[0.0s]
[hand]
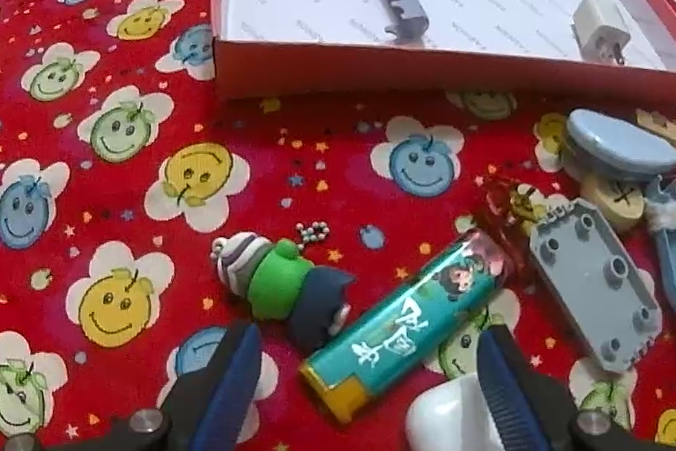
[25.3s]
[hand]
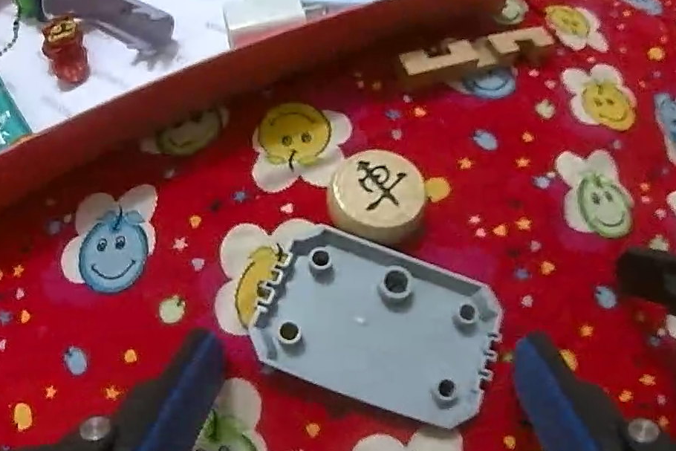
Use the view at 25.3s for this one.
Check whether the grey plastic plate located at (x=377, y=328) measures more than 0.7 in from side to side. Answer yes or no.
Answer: yes
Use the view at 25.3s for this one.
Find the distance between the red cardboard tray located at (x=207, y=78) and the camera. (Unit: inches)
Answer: 5.5 in.
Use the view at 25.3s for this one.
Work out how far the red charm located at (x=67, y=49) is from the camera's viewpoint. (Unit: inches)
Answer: The camera is 6.2 in from the red charm located at (x=67, y=49).
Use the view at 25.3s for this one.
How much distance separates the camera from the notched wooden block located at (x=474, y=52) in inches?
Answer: Close to 6.9 in.
